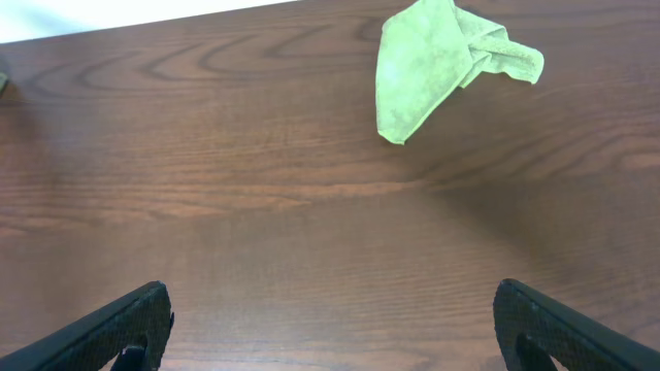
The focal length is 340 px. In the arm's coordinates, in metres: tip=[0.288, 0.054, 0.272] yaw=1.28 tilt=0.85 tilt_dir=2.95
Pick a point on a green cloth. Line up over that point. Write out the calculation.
Green cloth: at (443, 44)
Where the gripper would land: (357, 325)
Gap right in the picture ≈ 0.122 m
Gap up in the picture ≈ 0.330 m
Picture right, in the arm's axes = (cos(yaw), sin(yaw)) = (cos(1.28), sin(1.28)) = (0.287, 0.958)
Picture up, in the arm's axes = (-sin(yaw), cos(yaw)) = (-0.958, 0.287)
Move = gap right × picture right + gap up × picture up = 0.122 × (0.287, 0.958) + 0.330 × (-0.958, 0.287) = (-0.281, 0.212) m
Goal = tip + move = (0.288, 0.054) + (-0.281, 0.212) = (0.007, 0.266) m
Distance to move = √((-0.281)² + 0.212²) = 0.352 m
Already lined up (within 0.02 m)? 0.352 ≥ 0.02, so no
